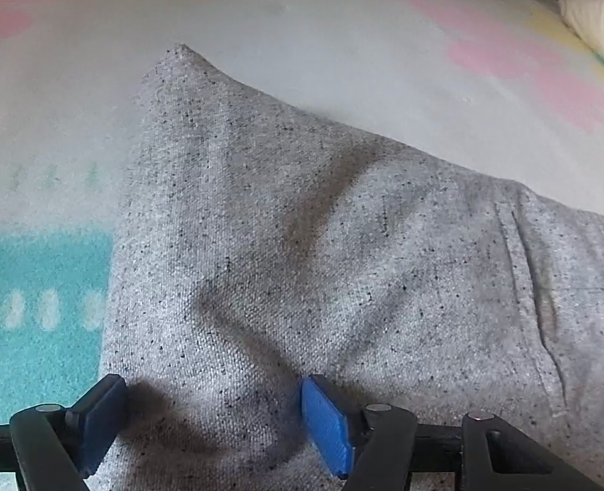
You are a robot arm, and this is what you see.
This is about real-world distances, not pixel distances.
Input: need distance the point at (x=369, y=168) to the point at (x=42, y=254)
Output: The distance is about 148 mm.
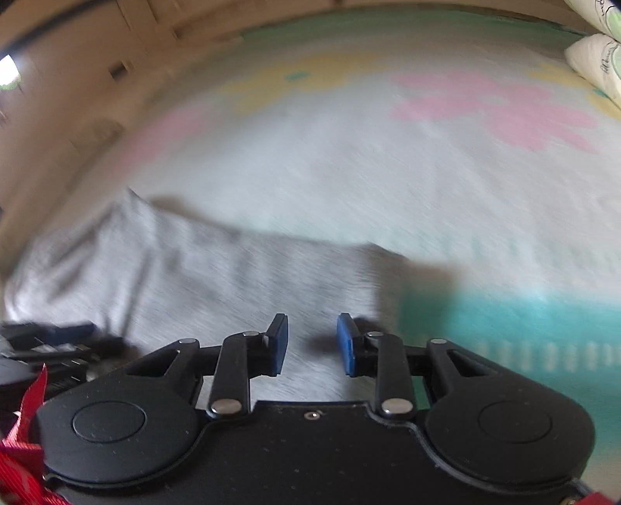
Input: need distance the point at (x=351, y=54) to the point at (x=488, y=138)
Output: The distance is about 431 mm.
